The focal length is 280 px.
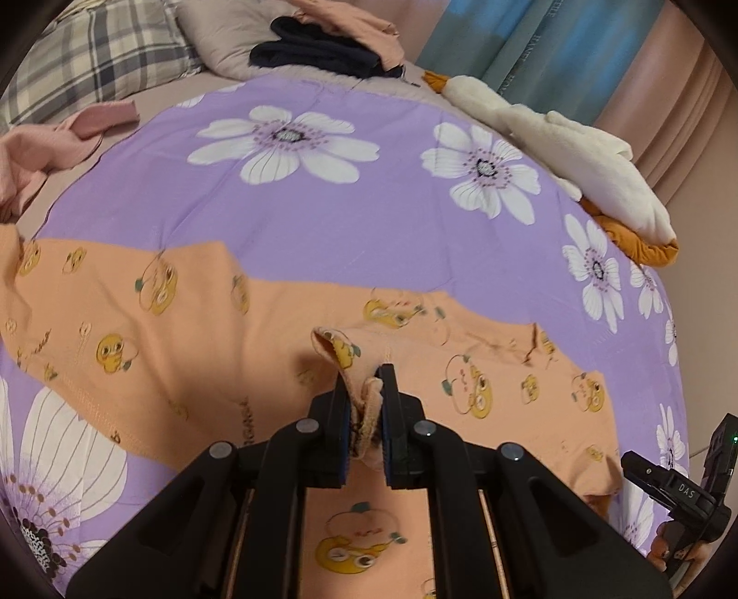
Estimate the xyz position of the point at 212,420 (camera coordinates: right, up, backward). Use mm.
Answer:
(-79, -60, -117)

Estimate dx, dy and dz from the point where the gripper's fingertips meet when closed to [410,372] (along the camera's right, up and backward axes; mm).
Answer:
(24, -7, -33)

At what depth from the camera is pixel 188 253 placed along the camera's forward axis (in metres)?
0.145

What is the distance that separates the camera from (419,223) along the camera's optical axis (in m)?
0.299

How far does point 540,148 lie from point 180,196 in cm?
73.6

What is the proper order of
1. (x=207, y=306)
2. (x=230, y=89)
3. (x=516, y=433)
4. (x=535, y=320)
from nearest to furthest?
1. (x=207, y=306)
2. (x=516, y=433)
3. (x=535, y=320)
4. (x=230, y=89)

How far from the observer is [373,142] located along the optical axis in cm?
39.1

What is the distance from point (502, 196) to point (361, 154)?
0.758ft

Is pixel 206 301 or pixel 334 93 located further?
pixel 334 93

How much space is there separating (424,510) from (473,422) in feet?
0.224

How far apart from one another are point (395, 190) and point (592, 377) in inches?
12.81

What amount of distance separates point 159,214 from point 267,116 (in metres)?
0.259

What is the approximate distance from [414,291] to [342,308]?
64 millimetres

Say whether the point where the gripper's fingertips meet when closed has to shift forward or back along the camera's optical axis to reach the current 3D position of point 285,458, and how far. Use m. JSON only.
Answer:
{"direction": "back", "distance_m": 0.069}

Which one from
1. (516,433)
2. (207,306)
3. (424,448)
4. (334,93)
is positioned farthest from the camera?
(334,93)

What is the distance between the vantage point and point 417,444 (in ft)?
0.236

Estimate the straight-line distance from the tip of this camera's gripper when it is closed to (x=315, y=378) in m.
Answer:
0.043

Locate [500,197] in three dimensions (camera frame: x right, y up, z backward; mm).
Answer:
(208, 166, -397)

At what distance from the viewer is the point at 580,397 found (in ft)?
0.722

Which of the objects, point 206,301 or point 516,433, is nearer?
point 206,301

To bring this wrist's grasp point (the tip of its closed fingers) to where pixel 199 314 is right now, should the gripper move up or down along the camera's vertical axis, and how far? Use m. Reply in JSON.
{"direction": "up", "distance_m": 0.027}

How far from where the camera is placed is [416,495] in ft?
0.442

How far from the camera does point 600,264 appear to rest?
429 mm

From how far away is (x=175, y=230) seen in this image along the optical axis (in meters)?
0.179

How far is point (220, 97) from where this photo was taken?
0.327 metres

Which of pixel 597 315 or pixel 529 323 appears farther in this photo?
pixel 597 315

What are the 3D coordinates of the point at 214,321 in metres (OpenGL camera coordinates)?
(-0.084, -0.011, -0.136)
